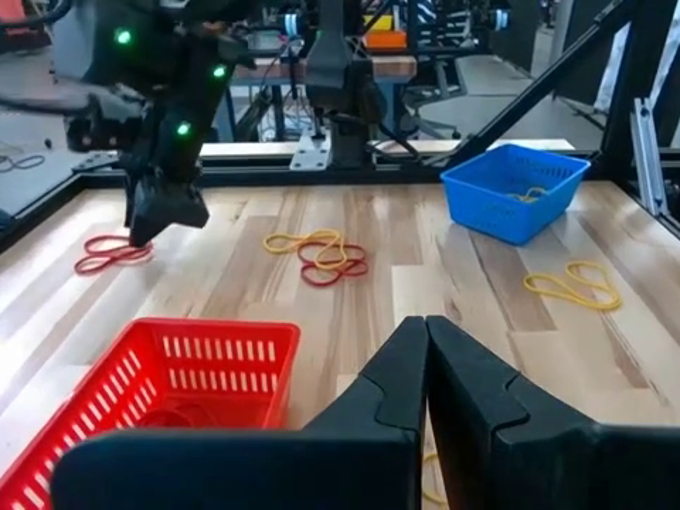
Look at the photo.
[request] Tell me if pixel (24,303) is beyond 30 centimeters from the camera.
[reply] yes
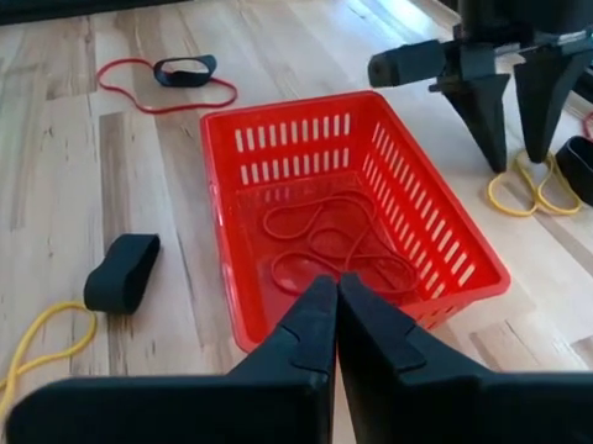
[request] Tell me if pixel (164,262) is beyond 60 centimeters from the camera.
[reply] no
